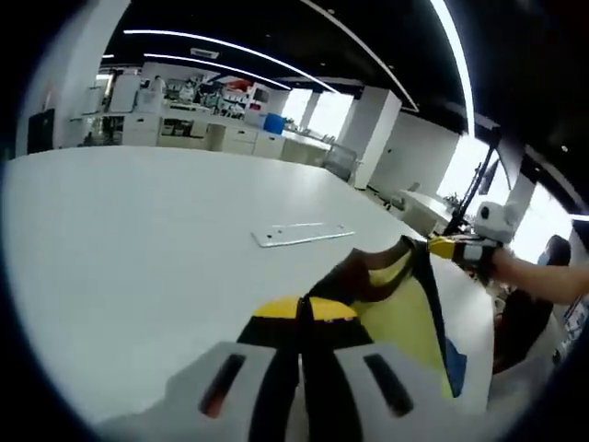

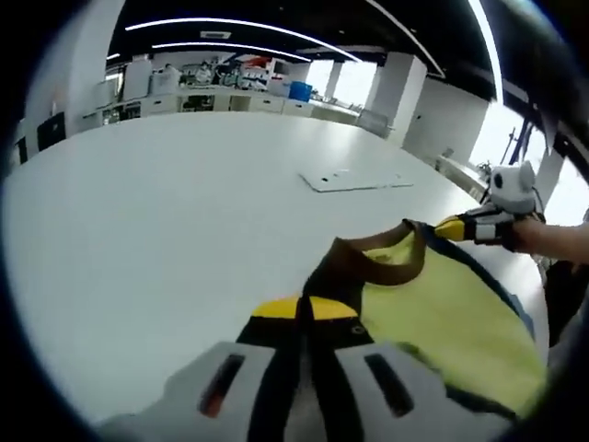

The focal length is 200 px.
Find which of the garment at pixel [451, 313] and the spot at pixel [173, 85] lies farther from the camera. the spot at pixel [173, 85]
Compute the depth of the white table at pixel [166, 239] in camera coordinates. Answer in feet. ~0.5ft
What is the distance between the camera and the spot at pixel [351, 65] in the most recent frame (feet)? ~14.3ft
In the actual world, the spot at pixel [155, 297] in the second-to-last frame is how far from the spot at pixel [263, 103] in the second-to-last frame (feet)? ~17.3ft
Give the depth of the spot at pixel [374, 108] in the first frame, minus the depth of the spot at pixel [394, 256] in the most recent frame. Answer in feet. 11.3ft
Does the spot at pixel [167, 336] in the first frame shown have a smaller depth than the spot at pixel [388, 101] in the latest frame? yes
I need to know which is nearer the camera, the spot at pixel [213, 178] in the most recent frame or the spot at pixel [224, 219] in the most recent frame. the spot at pixel [224, 219] in the most recent frame
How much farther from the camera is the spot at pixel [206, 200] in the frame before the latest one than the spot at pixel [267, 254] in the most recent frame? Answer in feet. 0.8ft
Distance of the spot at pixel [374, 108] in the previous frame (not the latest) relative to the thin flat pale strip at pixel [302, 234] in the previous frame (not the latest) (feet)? ~14.3ft
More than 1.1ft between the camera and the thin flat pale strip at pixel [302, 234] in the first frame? yes
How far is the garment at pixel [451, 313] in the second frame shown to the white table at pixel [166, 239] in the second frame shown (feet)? ~0.9ft
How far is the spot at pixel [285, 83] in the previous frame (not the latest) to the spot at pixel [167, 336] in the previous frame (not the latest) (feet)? ~24.3ft
